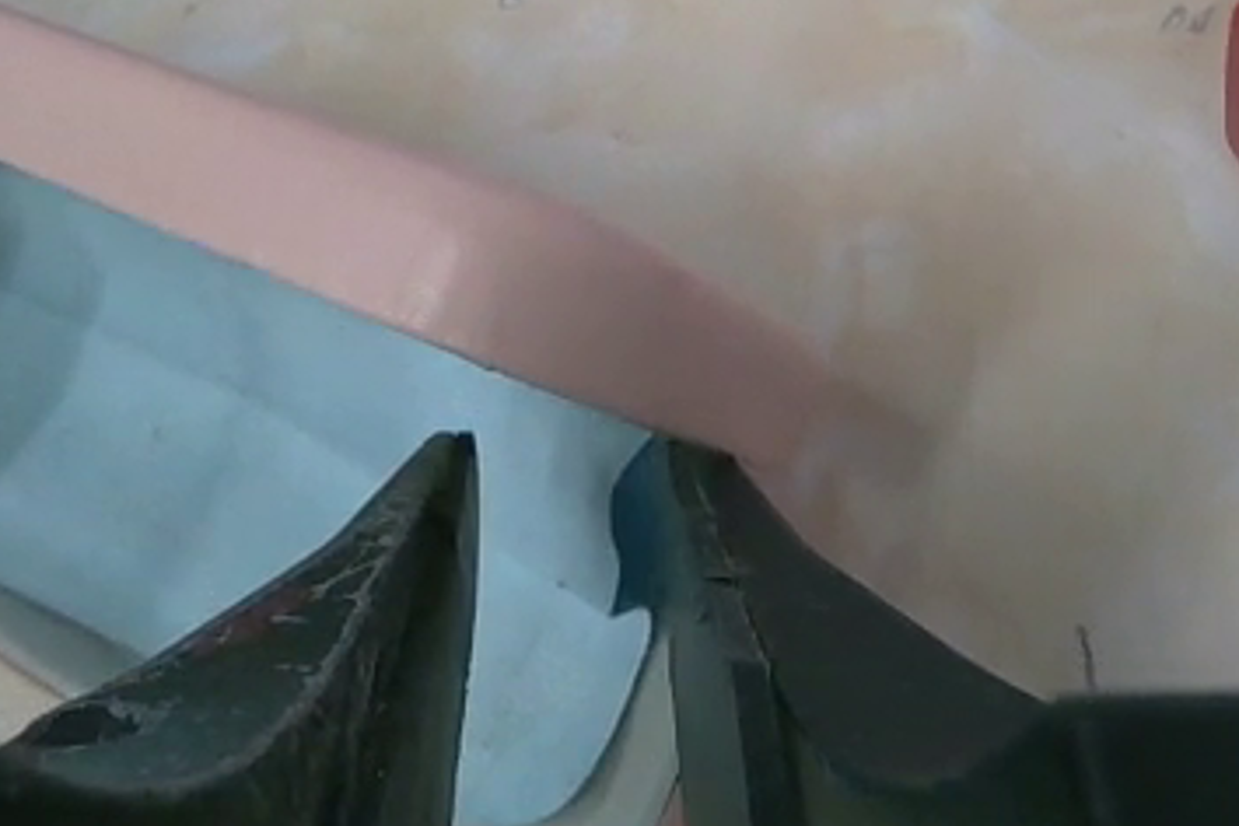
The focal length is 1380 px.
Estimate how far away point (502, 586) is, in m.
0.182
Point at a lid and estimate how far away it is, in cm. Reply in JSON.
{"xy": [491, 271], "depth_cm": 10.9}
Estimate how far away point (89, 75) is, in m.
0.128
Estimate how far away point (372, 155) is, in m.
0.115
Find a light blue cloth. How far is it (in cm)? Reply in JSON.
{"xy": [141, 425], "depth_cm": 21.7}
